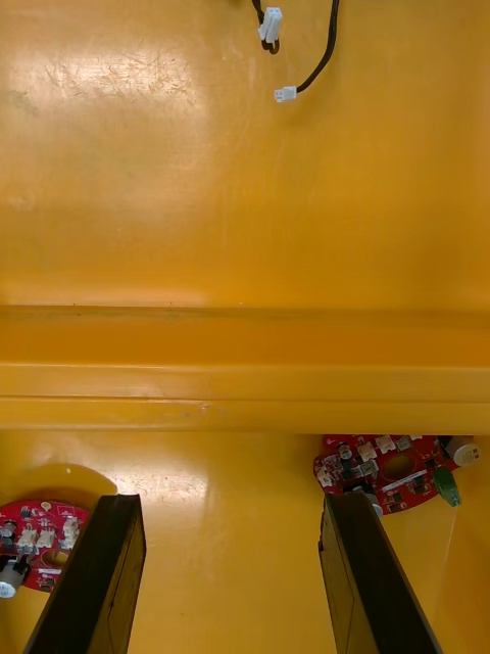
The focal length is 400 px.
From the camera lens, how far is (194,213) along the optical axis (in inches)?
7.90

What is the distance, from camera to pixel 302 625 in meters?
0.28

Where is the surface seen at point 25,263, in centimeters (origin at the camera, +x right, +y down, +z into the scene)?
(-11.0, -2.8, 20.8)

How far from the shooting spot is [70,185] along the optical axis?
0.647 feet

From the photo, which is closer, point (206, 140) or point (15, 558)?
point (206, 140)

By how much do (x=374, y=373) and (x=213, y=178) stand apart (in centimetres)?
11.8

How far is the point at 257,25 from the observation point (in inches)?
6.97

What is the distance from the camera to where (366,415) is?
16.0 cm

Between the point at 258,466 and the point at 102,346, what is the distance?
12.7 cm

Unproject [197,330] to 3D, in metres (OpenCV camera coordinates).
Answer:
(-0.018, 0.006, 0.187)

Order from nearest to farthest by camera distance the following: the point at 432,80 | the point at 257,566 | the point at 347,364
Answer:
the point at 347,364 → the point at 432,80 → the point at 257,566

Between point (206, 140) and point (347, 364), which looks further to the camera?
point (206, 140)

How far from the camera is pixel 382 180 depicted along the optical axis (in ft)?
0.64

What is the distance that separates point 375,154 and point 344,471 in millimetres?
171

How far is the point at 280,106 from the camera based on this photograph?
0.19 m

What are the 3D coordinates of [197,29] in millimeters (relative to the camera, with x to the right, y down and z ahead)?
(-17, -129, 178)

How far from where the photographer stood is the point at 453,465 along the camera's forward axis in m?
0.23

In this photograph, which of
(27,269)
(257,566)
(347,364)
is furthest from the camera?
(257,566)

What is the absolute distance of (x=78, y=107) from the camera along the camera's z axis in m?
0.19

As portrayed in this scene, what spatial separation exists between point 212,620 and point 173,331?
8.88 inches

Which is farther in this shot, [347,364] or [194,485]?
[194,485]

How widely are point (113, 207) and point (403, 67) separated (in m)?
0.15

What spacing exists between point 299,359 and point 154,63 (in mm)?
148
